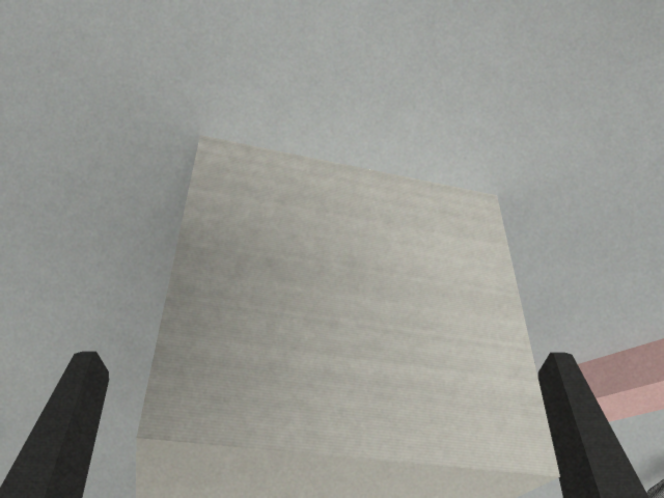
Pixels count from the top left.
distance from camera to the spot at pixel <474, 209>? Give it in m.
Roughly 0.112 metres from the viewpoint.
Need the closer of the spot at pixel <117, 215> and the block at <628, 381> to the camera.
The spot at pixel <117, 215>, it seems.
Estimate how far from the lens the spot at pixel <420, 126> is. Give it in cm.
It's about 10.2 centimetres away.
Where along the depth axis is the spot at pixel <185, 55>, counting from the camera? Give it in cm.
9.0 centimetres from the camera.
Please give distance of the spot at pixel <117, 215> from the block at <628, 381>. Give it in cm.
Roughly 14.4 centimetres.
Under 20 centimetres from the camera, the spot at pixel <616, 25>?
yes
